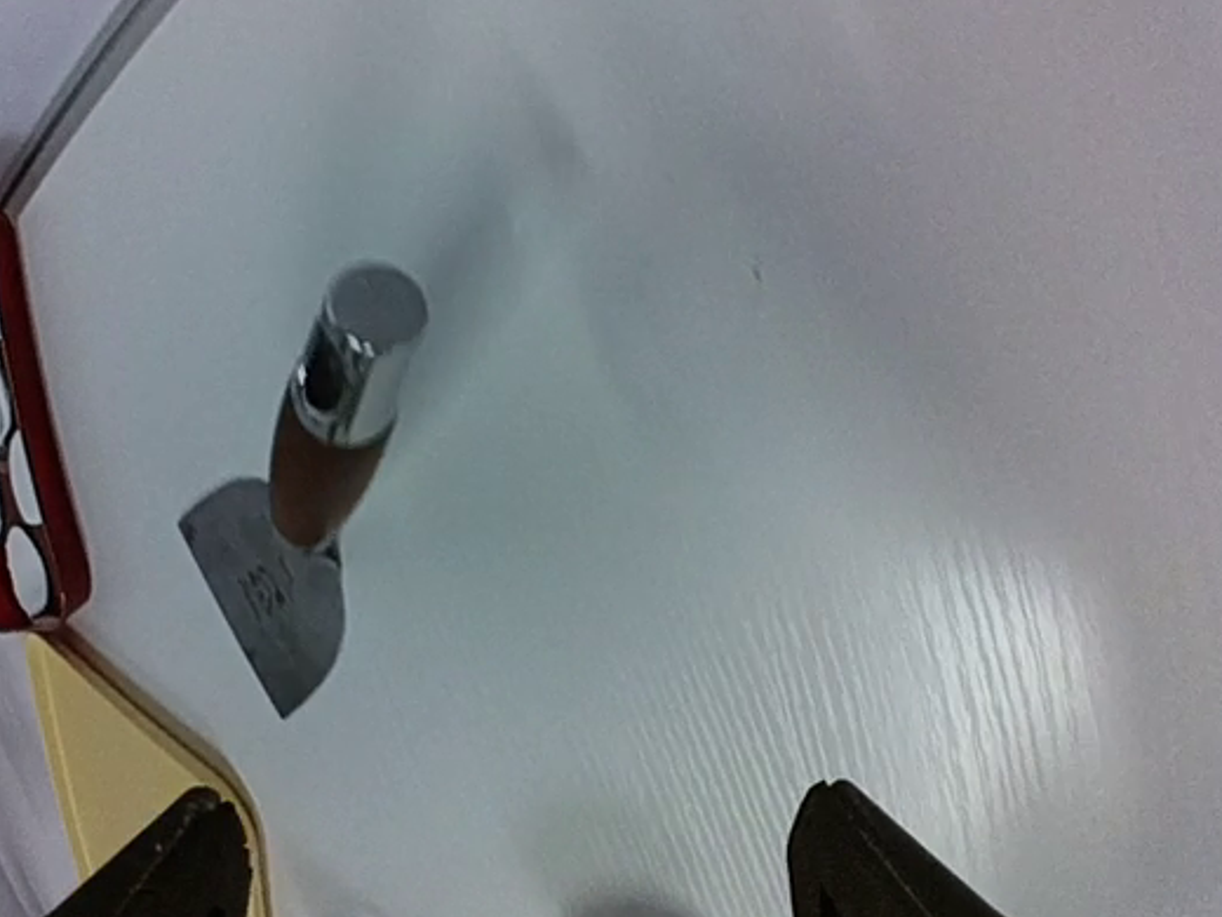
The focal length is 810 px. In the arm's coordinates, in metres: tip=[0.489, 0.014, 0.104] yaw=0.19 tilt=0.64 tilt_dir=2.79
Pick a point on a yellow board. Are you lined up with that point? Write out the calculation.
Yellow board: at (123, 767)
Going straight down, the gripper lands at: (776, 582)
Gap right in the image ≈ -0.345 m
Gap up in the image ≈ -0.186 m
Image right, in the arm's axes = (cos(yaw), sin(yaw)) = (cos(0.19), sin(0.19)) = (0.982, 0.189)
Image up, in the arm's axes = (-sin(yaw), cos(yaw)) = (-0.189, 0.982)
Move = gap right × image right + gap up × image up = -0.345 × (0.982, 0.189) + (-0.186) × (-0.189, 0.982) = (-0.304, -0.248) m
Goal = tip + move = (0.489, 0.014) + (-0.304, -0.248) = (0.185, -0.234) m
Distance to move = √((-0.304)² + (-0.248)²) = 0.392 m
Lined up (within 0.02 m)? 0.392 ≥ 0.02, so no
